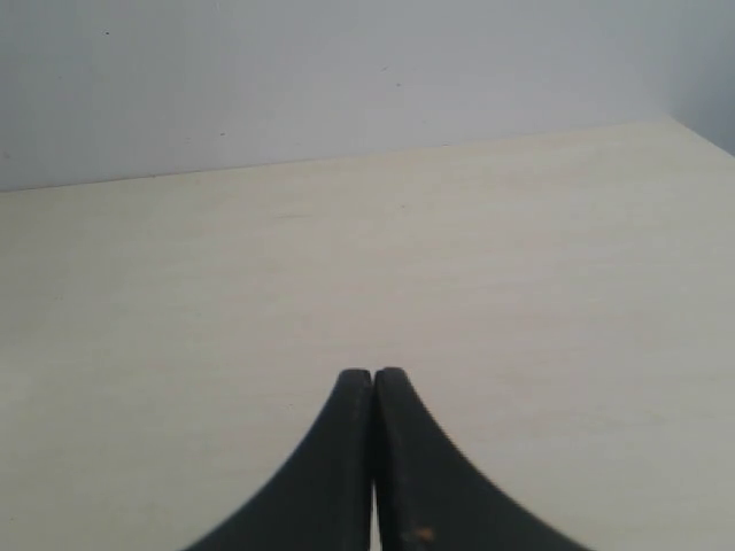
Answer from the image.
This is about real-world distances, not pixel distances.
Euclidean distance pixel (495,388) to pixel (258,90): 444 mm
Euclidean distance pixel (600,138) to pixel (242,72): 424 mm
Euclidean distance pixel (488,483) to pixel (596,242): 460 mm
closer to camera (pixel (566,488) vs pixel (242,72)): Pixel (566,488)
